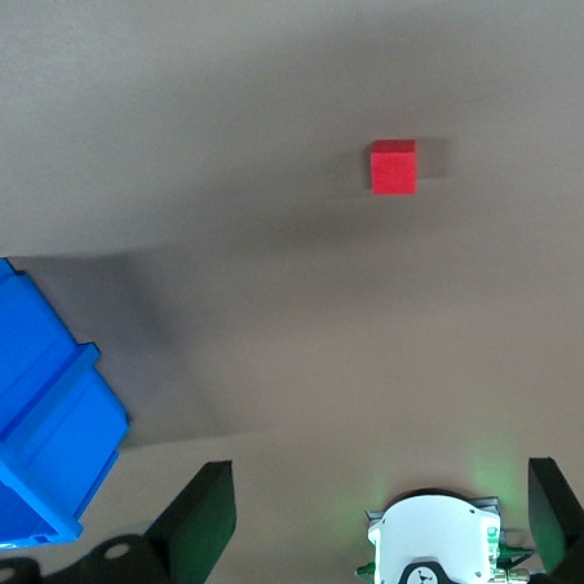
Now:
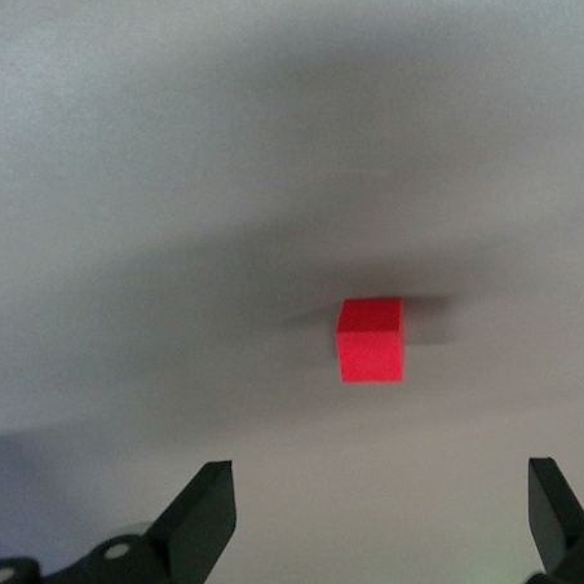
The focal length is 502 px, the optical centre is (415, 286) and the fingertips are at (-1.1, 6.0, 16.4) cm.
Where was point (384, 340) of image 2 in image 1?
[403, 159]
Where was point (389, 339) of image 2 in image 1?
[406, 159]
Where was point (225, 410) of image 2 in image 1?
[282, 232]
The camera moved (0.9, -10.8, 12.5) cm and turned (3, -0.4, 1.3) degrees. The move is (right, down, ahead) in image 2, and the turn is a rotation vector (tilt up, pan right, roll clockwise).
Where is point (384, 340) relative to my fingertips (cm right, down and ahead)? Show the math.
Match in image 1: (403, 159)
Lens distortion: small
Corrected for the turn = (403, 159) rotated by (-3, 0.4, -1.3) degrees = (404, 187)
Parallax in y = 187 - 340 = -153 px
Pixels from centre = 187 - 286 = -99 px
Depth = (focal length * move down - pixels from centre * move ahead) / parallax = (502 * (-10.8) - (-99) * 12.5) / (-153) = (-5421.6 - (-1237.5)) / (-153) = -4184.1 / (-153) = 27.3 cm
Right of the camera = (x - centre x) * depth / focal length = (384 - 415) * 27.3 / 502 = -1.7 cm
Down from the camera = (y - centre y) * depth / focal length = (340 - 286) * 27.3 / 502 = 2.9 cm
Offset = (right, down, depth) - fingertips = (-1.7, 2.9, 27.3) - (-1.1, 6.0, 16.4) = (-0.6, -3.1, 10.9) cm
Is that point where the fingertips would close? no
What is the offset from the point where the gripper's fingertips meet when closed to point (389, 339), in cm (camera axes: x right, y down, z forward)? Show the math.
Match in image 1: (406, 159)
Lens distortion: small
Corrected for the turn = (406, 159) rotated by (-3, 0.4, -1.3) degrees = (407, 187)
Parallax in y = 187 - 339 = -152 px
Pixels from centre = 187 - 286 = -99 px
Depth = (focal length * move down - pixels from centre * move ahead) / parallax = (502 * (-10.8) - (-99) * 12.5) / (-152) = (-5421.6 - (-1237.5)) / (-152) = -4184.1 / (-152) = 27.5 cm
Right of the camera = (x - centre x) * depth / focal length = (389 - 415) * 27.5 / 502 = -1.4 cm
Down from the camera = (y - centre y) * depth / focal length = (339 - 286) * 27.5 / 502 = 2.9 cm
Offset = (right, down, depth) - fingertips = (-1.4, 2.9, 27.5) - (-1.1, 6.0, 16.4) = (-0.3, -3.1, 11.1) cm
Is that point where the fingertips would close? no
